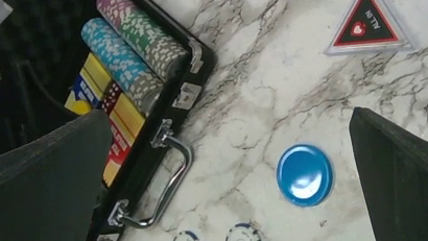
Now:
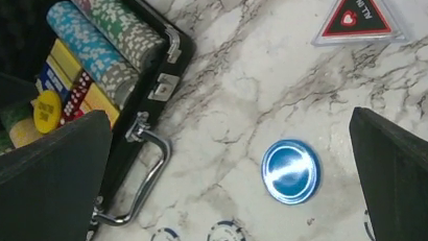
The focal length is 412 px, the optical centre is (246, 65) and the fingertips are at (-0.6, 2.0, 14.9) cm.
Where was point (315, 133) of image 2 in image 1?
[328, 138]
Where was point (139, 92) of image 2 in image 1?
[163, 100]
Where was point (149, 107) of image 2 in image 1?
[173, 115]
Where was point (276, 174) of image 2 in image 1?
[290, 177]
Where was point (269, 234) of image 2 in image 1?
[284, 235]
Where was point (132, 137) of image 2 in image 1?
[156, 143]
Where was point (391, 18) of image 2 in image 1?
[399, 28]
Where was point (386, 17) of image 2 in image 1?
[394, 27]
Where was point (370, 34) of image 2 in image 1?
[378, 44]
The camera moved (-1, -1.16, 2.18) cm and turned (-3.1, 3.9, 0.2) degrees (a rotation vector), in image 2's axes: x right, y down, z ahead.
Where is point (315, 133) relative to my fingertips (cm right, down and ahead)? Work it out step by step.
In image 1: (328, 138)
Lens distortion: small, but the parallax is too slight for a reliable depth
Depth ≈ 31.8 cm
Right of the camera = (x - centre x) × depth / focal length = (315 - 246) × 31.8 / 412 = 5.3 cm
Down from the camera = (y - centre y) × depth / focal length = (133 - 65) × 31.8 / 412 = 5.2 cm
Offset = (right, down, depth) - fingertips = (5.3, 5.2, 31.8) - (-0.6, 2.0, 14.9) = (5.9, 3.2, 16.9) cm
Between the fingers? no
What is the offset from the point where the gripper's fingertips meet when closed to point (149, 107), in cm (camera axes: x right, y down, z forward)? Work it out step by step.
In image 1: (173, 115)
Lens distortion: small
Corrected for the turn = (173, 115) rotated by (3.1, -3.9, -0.2) degrees = (144, 93)
Parallax in y = 93 - 107 = -14 px
Pixels from centre = 93 - 65 = 28 px
Depth = (focal length × move down - pixels from centre × move ahead) / parallax = (412 × (-1.16) - 28 × 2.18) / (-14) = (-477.92 - 61.04) / (-14) = -538.96 / (-14) = 38.5 cm
Right of the camera = (x - centre x) × depth / focal length = (149 - 246) × 38.5 / 412 = -9.1 cm
Down from the camera = (y - centre y) × depth / focal length = (107 - 65) × 38.5 / 412 = 3.9 cm
Offset = (right, down, depth) - fingertips = (-9.1, 3.9, 38.5) - (-0.6, 2.0, 14.9) = (-8.5, 1.9, 23.6) cm
Between the fingers? no
